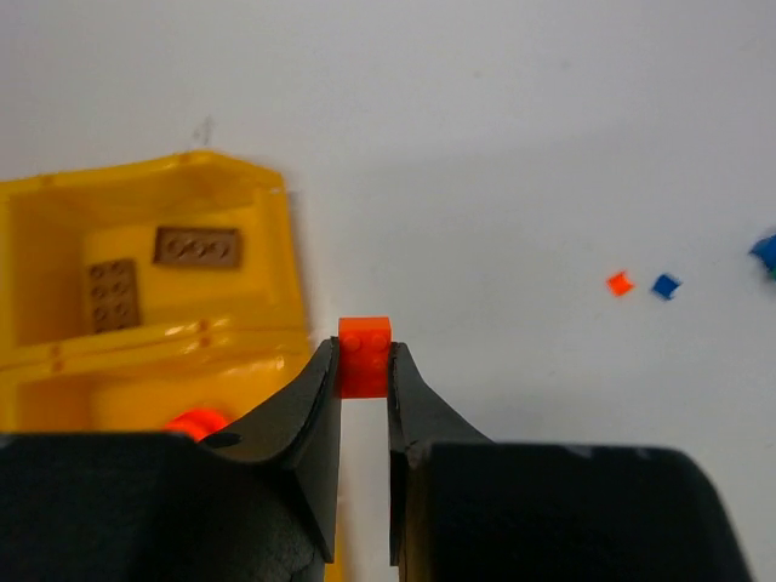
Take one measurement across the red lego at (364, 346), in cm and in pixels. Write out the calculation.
Physical span ≈ 2.5 cm
Edge pixels: (364, 318), (364, 397)
Apparent span = 397 − 318 = 79 px
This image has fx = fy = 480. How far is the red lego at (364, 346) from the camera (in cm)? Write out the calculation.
Distance = focal length × physical span ÷ apparent span = 480 × 2.5 ÷ 79 = 15.2 cm
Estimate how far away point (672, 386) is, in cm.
38.0
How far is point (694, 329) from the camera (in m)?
0.391
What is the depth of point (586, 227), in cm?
40.2
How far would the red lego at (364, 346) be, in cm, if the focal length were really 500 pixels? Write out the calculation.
Distance = focal length × physical span ÷ apparent span = 500 × 2.5 ÷ 79 = 15.8 cm
